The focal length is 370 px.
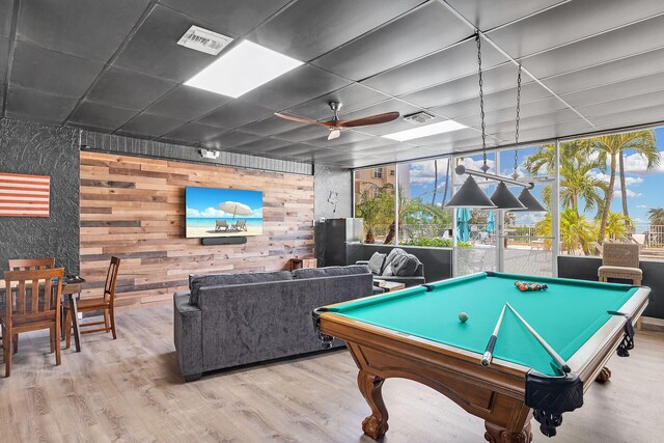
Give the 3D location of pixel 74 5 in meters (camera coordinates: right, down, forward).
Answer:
(-1.62, -1.36, 2.33)

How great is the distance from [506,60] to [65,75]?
3.94 metres

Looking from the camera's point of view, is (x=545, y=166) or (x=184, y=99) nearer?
(x=184, y=99)

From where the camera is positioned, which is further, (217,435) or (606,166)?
(606,166)

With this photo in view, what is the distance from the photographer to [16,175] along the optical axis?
4809 millimetres

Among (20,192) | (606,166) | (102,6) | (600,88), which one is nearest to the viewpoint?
(102,6)

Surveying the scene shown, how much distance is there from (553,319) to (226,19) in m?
2.83

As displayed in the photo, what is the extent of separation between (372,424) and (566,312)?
1.41 metres

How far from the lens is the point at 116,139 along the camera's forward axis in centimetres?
573

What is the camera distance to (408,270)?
19.7 ft

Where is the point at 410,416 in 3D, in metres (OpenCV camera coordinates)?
(0.55, 1.37, 2.60)

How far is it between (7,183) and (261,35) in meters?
4.27

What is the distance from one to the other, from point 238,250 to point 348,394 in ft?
15.5

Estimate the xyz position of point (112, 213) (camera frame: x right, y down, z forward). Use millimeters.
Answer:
(-3384, -128, 5711)

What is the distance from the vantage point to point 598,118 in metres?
4.85

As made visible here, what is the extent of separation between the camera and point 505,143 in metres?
6.37

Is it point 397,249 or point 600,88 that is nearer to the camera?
point 600,88

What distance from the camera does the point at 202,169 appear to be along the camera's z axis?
265 inches

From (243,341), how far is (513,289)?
2.42 m

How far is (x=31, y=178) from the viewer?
4922mm

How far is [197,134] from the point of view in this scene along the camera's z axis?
570 cm

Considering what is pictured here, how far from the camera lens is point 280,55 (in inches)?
120

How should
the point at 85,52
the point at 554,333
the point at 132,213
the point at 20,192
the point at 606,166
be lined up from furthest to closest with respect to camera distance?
the point at 606,166 > the point at 132,213 > the point at 20,192 > the point at 85,52 > the point at 554,333
